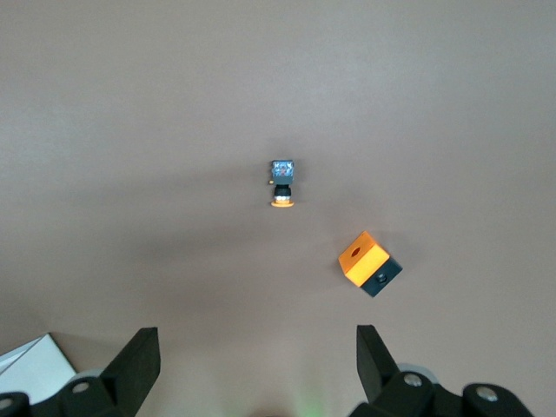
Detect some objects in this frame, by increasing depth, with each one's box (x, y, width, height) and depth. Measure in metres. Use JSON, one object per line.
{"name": "orange and black block", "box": [339, 231, 63, 66], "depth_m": 0.545}
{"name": "small toy figure", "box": [269, 160, 26, 48], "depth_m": 0.557}
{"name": "white box", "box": [0, 334, 76, 70], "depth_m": 0.605}

